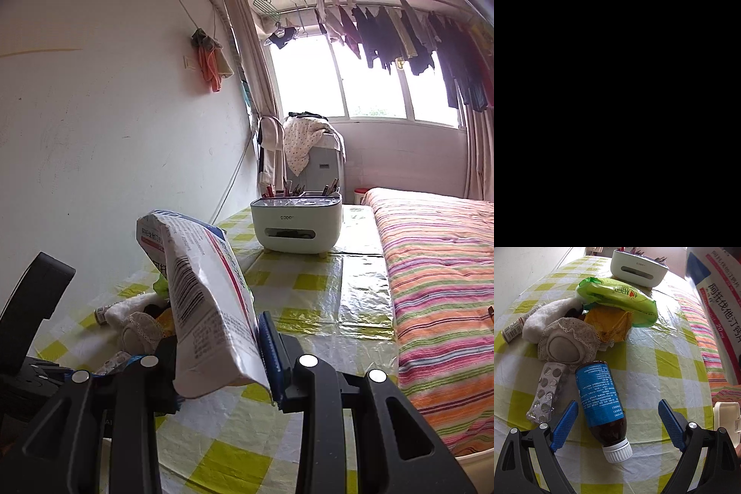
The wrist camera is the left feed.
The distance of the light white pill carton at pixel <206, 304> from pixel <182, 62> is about one hundred twenty-nine centimetres.
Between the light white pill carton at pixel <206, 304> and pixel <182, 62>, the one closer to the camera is the light white pill carton at pixel <206, 304>.
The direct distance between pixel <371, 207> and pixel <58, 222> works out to one hundred ten centimetres.
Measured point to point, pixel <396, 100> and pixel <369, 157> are eighty-two centimetres apart.
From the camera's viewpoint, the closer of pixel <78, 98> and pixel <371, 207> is pixel <78, 98>.
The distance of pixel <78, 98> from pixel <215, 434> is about ninety centimetres.
